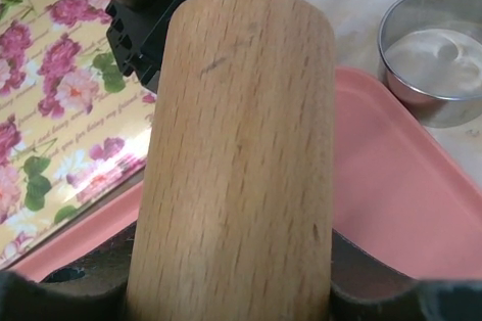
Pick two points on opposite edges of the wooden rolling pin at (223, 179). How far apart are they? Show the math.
Physical span ≈ 3.2 cm
Endpoints: (145, 177), (332, 183)
Span in pixels = sqrt((332 - 145)^2 + (183 - 177)^2) = 187 px
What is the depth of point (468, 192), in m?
0.224
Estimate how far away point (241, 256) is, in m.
0.065
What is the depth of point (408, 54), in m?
0.265
